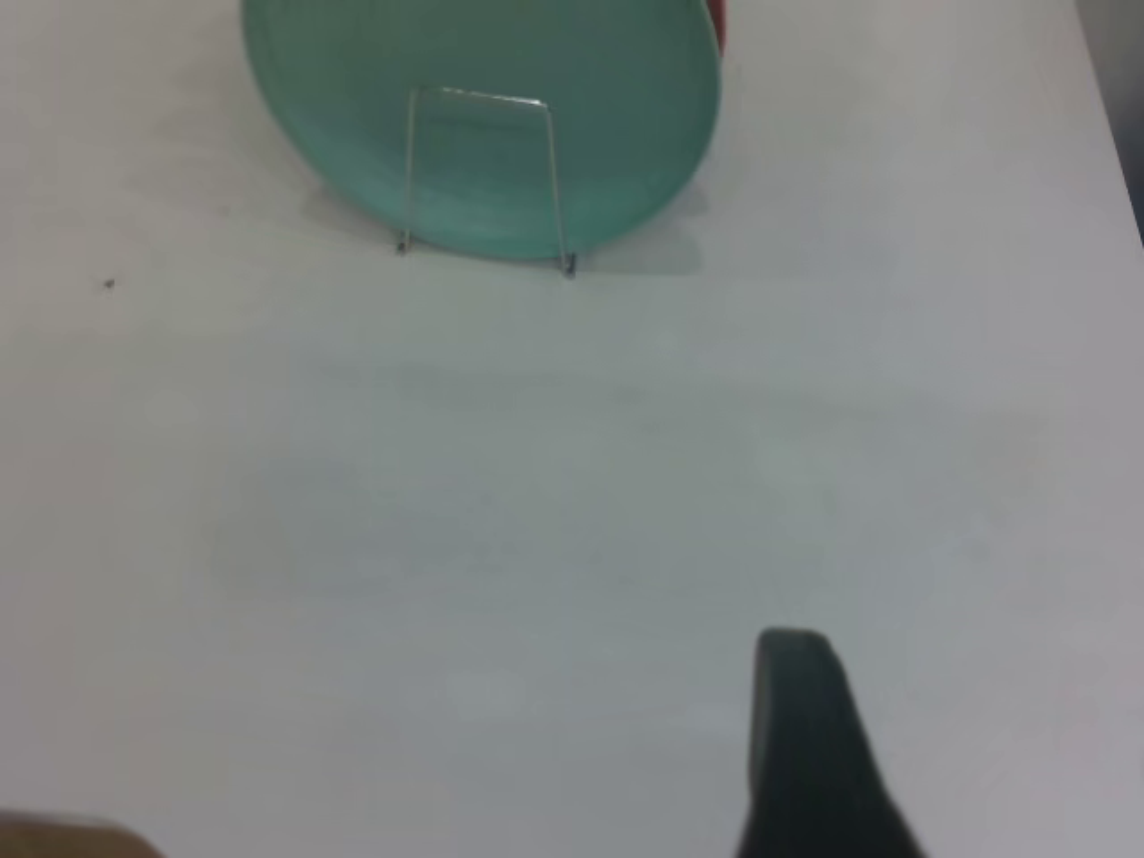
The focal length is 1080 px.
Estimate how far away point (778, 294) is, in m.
0.549
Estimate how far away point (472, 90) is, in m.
0.529
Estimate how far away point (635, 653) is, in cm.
44.7
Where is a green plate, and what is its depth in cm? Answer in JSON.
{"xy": [626, 72], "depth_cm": 51.6}
